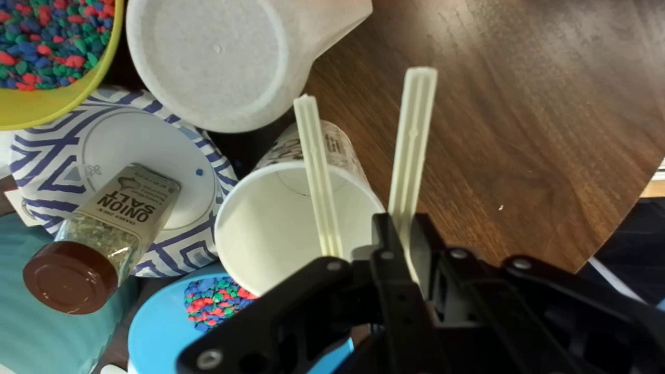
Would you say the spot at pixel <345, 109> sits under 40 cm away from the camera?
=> yes
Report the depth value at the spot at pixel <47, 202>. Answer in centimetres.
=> around 26.3 cm
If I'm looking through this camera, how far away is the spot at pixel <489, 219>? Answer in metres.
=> around 0.314 m
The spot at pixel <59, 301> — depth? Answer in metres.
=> around 0.208 m
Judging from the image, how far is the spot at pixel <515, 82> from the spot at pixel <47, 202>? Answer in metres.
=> around 0.334 m
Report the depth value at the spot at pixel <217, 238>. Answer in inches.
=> around 7.3 in
